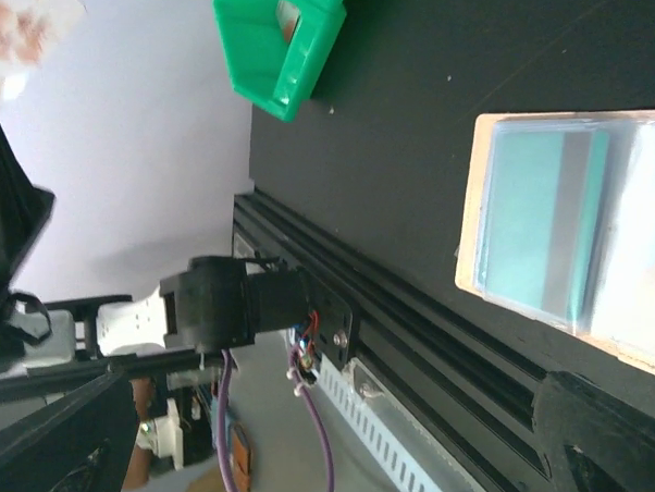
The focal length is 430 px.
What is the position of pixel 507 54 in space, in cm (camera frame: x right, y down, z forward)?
(9.9, -10.5, 23.2)

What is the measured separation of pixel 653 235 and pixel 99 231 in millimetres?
670

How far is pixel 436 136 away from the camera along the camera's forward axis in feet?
0.935

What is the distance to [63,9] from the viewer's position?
0.535 ft

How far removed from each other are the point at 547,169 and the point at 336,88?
9.66 inches

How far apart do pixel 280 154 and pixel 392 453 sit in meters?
0.359

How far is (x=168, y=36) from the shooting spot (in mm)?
589

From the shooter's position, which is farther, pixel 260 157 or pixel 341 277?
pixel 260 157

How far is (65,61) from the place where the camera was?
548 millimetres

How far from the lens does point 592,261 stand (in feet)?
0.619

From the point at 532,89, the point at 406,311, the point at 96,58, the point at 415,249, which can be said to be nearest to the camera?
the point at 532,89

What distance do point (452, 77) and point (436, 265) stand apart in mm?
122

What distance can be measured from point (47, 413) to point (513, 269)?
212mm

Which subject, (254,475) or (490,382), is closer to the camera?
(490,382)

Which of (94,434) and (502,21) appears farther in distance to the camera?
(502,21)

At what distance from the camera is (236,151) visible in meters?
0.688

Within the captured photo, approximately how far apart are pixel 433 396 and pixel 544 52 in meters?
0.223

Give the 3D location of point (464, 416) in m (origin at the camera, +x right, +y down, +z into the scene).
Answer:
(0.088, 0.109, 0.272)

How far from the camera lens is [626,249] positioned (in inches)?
6.96

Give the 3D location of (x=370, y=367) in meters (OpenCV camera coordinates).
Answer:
(0.037, 0.104, 0.367)

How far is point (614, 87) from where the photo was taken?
18.5cm

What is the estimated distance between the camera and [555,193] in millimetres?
201

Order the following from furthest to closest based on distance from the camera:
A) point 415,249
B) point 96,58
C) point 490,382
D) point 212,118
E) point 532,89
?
point 212,118 > point 96,58 > point 415,249 > point 490,382 > point 532,89
